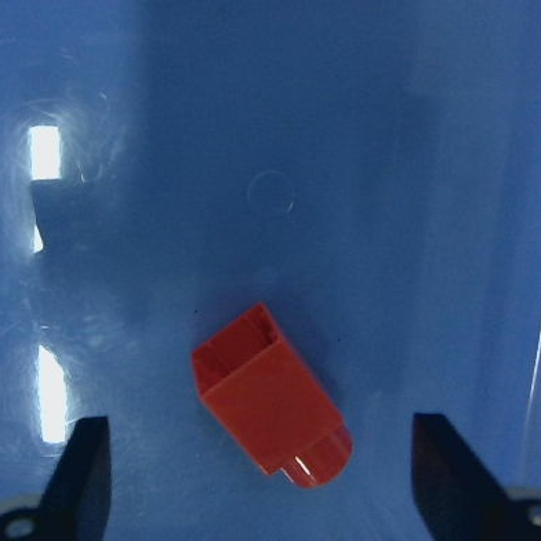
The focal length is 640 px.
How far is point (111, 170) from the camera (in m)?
0.204
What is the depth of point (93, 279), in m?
0.212
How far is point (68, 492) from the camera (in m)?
0.123
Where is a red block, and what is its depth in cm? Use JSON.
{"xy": [267, 398], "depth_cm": 19.7}
